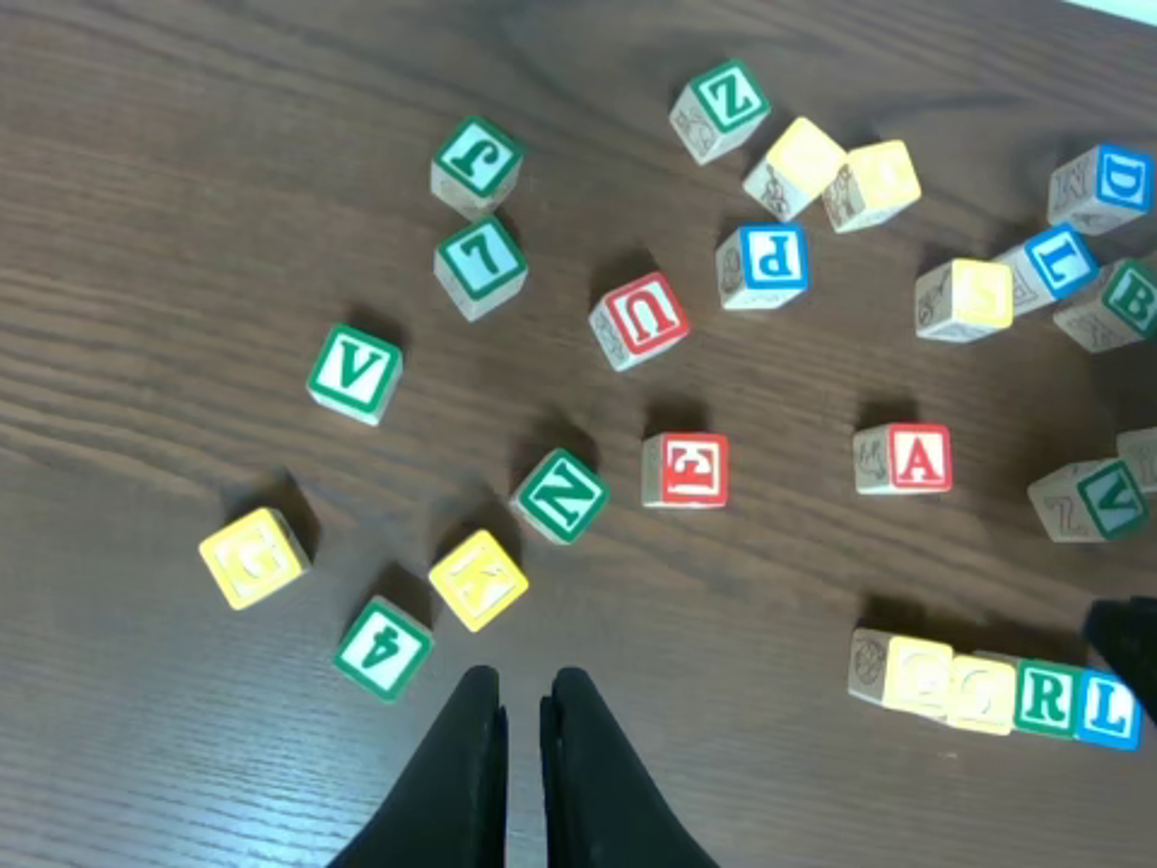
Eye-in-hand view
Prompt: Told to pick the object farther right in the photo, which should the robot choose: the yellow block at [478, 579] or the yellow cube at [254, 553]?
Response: The yellow block

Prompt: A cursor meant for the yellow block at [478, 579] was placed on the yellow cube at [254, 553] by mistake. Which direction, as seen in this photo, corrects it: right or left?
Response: Right

